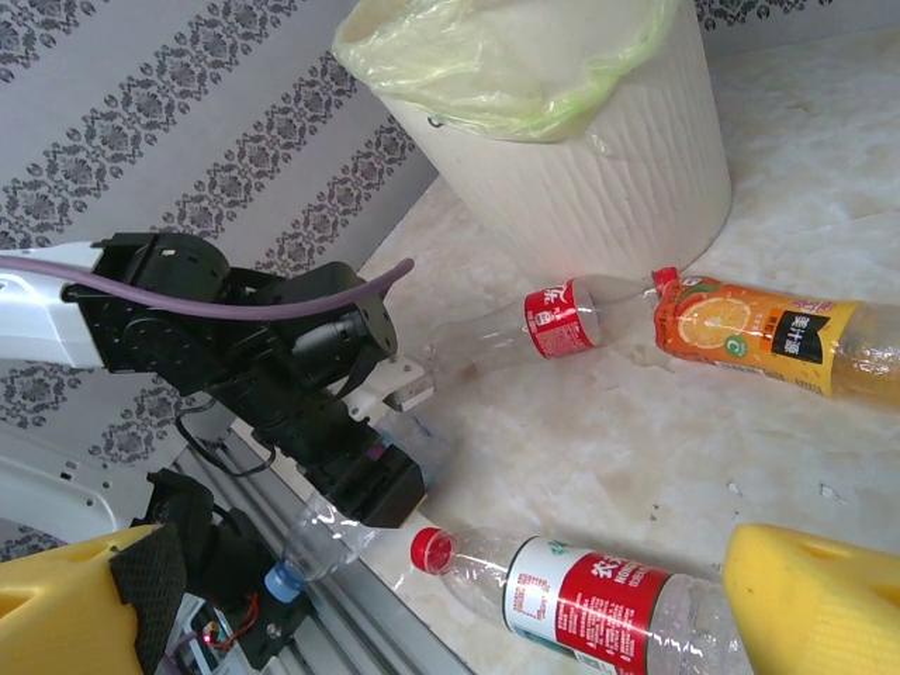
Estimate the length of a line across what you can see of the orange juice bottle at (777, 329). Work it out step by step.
True size ≈ 5.4 cm
Endpoints: (770, 376), (784, 294)
Size in the image = √((784 - 770)² + (376 - 294)²) = 83 px
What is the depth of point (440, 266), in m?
0.723
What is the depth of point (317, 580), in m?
0.509
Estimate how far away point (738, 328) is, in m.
0.365
